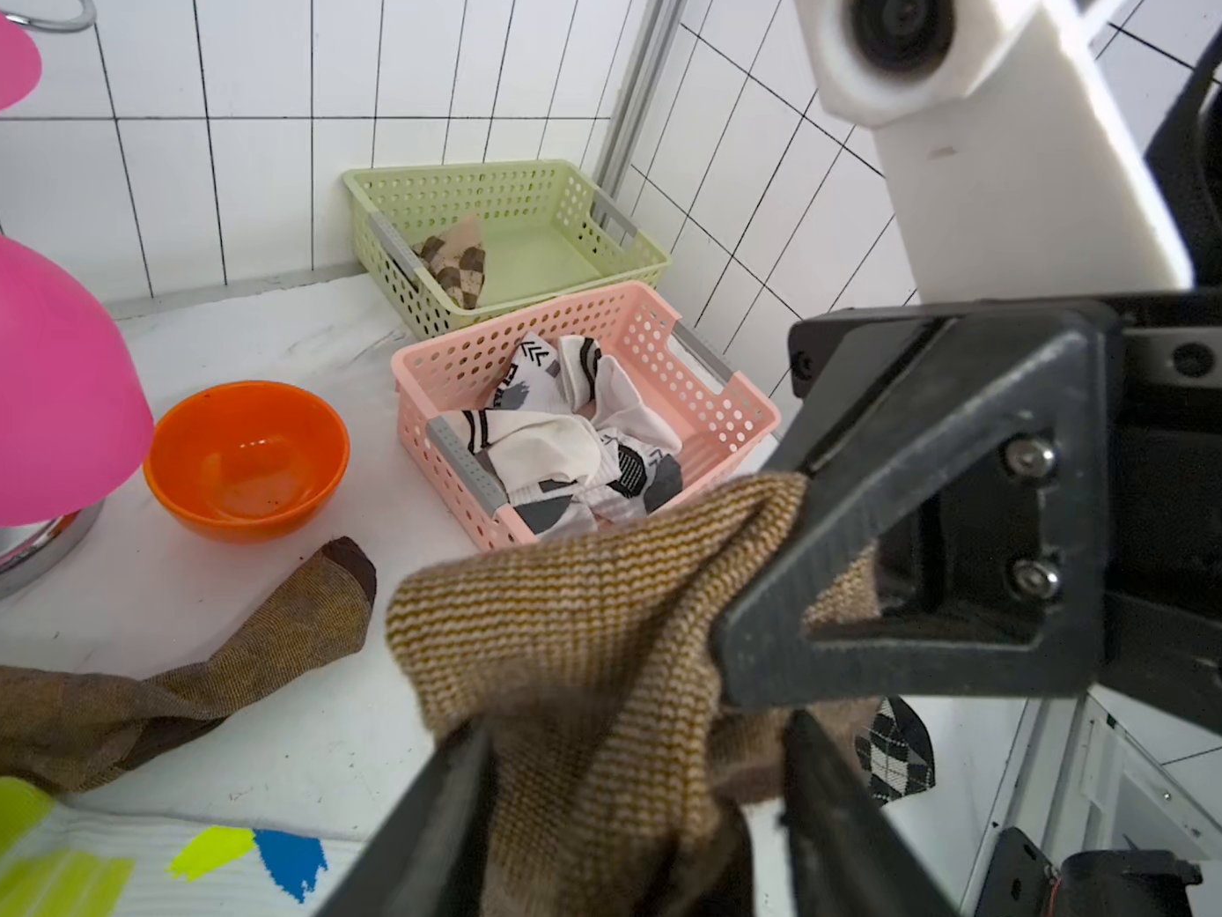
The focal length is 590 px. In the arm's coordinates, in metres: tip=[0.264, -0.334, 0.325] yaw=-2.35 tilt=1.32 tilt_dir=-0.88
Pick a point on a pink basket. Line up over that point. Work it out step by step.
Pink basket: pixel (448, 373)
Where the gripper would land: (616, 736)
Offset right in the picture ≈ -0.050 m
Offset up in the picture ≈ 0.342 m
Picture right, in the arm's axes = (cos(yaw), sin(yaw)) = (cos(-2.35), sin(-2.35)) = (-0.703, -0.711)
Picture up, in the arm's axes = (-sin(yaw), cos(yaw)) = (0.711, -0.703)
Move = offset right × picture right + offset up × picture up = -0.050 × (-0.703, -0.711) + 0.342 × (0.711, -0.703) = (0.278, -0.205) m
Goal = tip + move = (0.264, -0.334) + (0.278, -0.205) = (0.542, -0.539) m
Distance to move = √(0.278² + (-0.205)²) = 0.345 m
Lined up to begin with (within 0.02 m)? 0.345 ≥ 0.02, so no
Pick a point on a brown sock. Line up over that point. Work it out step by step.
Brown sock: pixel (96, 726)
Where the gripper would land: (616, 736)
Offset right in the picture ≈ -0.159 m
Offset up in the picture ≈ 0.076 m
Picture right, in the arm's axes = (cos(yaw), sin(yaw)) = (cos(-2.35), sin(-2.35)) = (-0.703, -0.711)
Picture up, in the arm's axes = (-sin(yaw), cos(yaw)) = (0.711, -0.703)
Move = offset right × picture right + offset up × picture up = -0.159 × (-0.703, -0.711) + 0.076 × (0.711, -0.703) = (0.166, 0.060) m
Goal = tip + move = (0.264, -0.334) + (0.166, 0.060) = (0.430, -0.274) m
Distance to move = √(0.166² + 0.060²) = 0.177 m
Lined up to begin with (within 0.02 m)? 0.177 ≥ 0.02, so no
